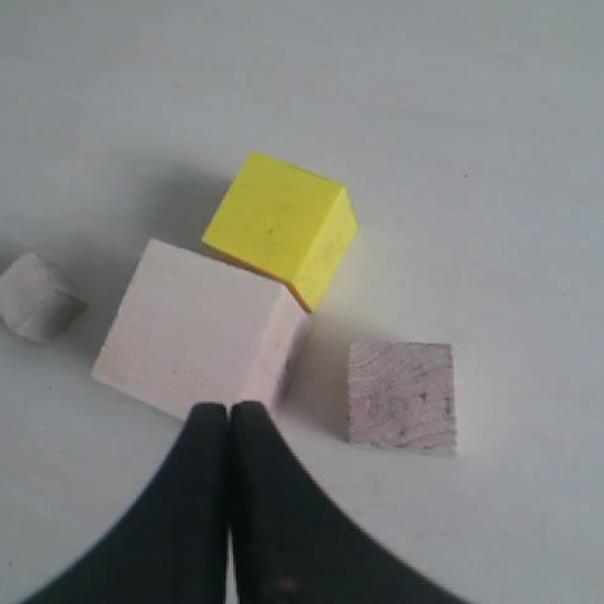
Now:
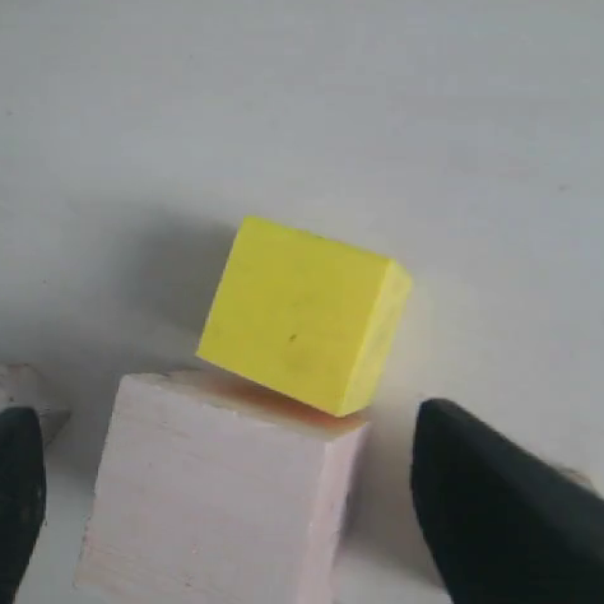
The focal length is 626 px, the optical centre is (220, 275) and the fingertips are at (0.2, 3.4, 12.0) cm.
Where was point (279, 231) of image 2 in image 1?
[271, 162]
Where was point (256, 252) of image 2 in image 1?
[254, 175]
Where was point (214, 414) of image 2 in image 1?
[211, 264]
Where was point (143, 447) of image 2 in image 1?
[158, 282]
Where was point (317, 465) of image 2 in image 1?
[273, 297]
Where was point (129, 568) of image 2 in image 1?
[135, 362]
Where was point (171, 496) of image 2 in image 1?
[172, 315]
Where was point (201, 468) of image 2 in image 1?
[197, 297]
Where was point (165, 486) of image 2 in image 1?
[169, 308]
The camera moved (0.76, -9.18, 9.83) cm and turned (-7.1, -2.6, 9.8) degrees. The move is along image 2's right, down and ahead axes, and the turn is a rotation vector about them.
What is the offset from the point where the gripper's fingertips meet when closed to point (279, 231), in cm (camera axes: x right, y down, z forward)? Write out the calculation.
Same point in image 1: (271, 162)
Lens distortion: small
Without the rotation = (271, 162) rotated by (7.1, 2.6, -9.8) degrees = (274, 69)
Disparity in y = 69 - 231 = -162 px
Pixels from centre = 69 - 275 = -206 px
Depth = (focal length * move down - pixels from centre * move ahead) / disparity = (626 * (-9.18) - (-206) * 9.83) / (-162) = (-5746.68 - (-2024.98)) / (-162) = -3721.7 / (-162) = 23.0 cm
Right of the camera = (x - centre x) * depth / focal length = (279 - 220) * 23.0 / 626 = 2.2 cm
Down from the camera = (y - centre y) * depth / focal length = (231 - 275) * 23.0 / 626 = -1.6 cm
From the fingertips = (right, down, depth) - fingertips = (2.2, -1.6, 23.0) - (0.2, 3.4, 12.0) = (2.0, -5.0, 11.0) cm
Between the fingers? no
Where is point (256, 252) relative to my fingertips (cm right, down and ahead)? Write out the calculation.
Same point in image 1: (254, 175)
Lens distortion: small
Without the rotation = (254, 175) rotated by (7.1, 2.6, -9.8) degrees = (259, 86)
Disparity in y = 86 - 252 = -166 px
Pixels from centre = 86 - 275 = -189 px
Depth = (focal length * move down - pixels from centre * move ahead) / disparity = (626 * (-9.18) - (-189) * 9.83) / (-166) = (-5746.68 - (-1857.87)) / (-166) = -3888.81 / (-166) = 23.4 cm
Right of the camera = (x - centre x) * depth / focal length = (256 - 220) * 23.4 / 626 = 1.3 cm
Down from the camera = (y - centre y) * depth / focal length = (252 - 275) * 23.4 / 626 = -0.9 cm
From the fingertips = (right, down, depth) - fingertips = (1.3, -0.9, 23.4) - (0.2, 3.4, 12.0) = (1.1, -4.3, 11.4) cm
Between the fingers? no
